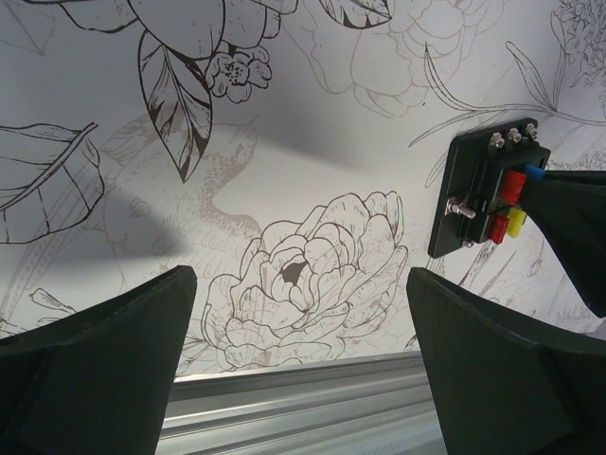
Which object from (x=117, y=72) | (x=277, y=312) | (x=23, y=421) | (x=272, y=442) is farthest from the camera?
(x=272, y=442)

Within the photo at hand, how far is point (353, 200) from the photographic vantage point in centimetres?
19.5

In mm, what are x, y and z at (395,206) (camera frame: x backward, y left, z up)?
(-213, -53, 13)

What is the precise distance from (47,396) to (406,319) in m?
0.258

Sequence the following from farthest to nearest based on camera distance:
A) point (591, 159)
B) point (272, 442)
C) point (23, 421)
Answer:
1. point (591, 159)
2. point (272, 442)
3. point (23, 421)

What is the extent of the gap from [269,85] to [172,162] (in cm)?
4.7

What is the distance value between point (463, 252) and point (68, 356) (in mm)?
264

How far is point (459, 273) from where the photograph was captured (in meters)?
0.291

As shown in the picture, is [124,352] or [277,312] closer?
[124,352]

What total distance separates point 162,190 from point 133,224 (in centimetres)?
1.8

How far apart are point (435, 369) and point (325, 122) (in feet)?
0.349

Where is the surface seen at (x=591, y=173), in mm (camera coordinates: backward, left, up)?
(-196, -154, 29)

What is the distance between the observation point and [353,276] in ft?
0.745

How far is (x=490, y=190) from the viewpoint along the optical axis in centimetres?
21.5

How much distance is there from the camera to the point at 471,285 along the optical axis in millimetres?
312

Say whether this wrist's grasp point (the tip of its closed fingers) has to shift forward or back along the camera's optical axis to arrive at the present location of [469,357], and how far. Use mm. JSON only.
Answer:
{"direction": "back", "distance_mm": 56}

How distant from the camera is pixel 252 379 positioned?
23.2 centimetres

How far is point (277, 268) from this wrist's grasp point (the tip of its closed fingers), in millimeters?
44

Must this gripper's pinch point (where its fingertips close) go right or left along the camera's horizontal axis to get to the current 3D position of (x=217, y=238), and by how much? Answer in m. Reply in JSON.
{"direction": "left", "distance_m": 0.032}

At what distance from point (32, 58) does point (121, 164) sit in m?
0.039

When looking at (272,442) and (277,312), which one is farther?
(272,442)

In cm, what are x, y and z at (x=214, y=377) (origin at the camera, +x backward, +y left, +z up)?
(-21.4, 5.2, -8.6)

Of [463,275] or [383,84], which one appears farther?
[463,275]

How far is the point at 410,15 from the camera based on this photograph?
155 millimetres

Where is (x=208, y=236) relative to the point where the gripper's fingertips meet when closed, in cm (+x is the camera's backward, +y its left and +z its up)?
(-1.4, 3.5, 1.5)

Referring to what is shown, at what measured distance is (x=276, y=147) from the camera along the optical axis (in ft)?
0.514

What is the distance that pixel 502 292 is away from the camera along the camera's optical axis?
1.153ft
